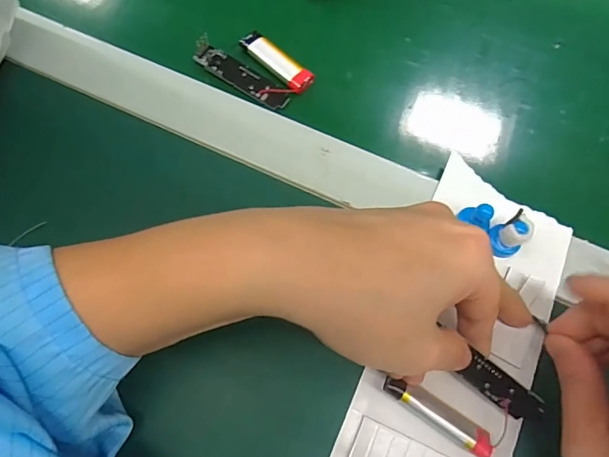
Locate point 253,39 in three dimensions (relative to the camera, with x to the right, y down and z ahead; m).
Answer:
(-0.035, -0.129, 0.303)

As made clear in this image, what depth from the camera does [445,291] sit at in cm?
16.4

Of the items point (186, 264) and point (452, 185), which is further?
point (452, 185)

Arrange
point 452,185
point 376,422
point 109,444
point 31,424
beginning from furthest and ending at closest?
point 452,185 → point 376,422 → point 109,444 → point 31,424

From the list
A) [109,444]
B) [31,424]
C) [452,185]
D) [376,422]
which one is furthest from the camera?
[452,185]

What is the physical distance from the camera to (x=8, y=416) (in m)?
0.13

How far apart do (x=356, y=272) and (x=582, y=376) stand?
0.415 feet

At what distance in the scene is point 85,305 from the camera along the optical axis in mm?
150

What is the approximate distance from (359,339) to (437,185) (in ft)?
0.47

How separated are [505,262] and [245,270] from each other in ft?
0.56

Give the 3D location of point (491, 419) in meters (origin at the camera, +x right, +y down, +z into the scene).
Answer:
(0.092, 0.095, 0.224)

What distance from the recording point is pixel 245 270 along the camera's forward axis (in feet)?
0.48

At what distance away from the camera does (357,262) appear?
0.15m

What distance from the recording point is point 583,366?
20.3cm

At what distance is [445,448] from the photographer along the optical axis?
220 millimetres

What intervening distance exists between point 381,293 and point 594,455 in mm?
116

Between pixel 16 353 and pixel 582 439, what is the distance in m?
0.22

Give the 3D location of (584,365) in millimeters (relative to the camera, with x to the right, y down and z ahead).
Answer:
(124, 61, 203)

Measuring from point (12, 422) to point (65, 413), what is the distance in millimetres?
25

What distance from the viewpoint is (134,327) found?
0.15 meters

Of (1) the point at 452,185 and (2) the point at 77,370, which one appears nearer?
(2) the point at 77,370

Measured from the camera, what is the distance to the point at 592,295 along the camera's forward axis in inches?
7.55
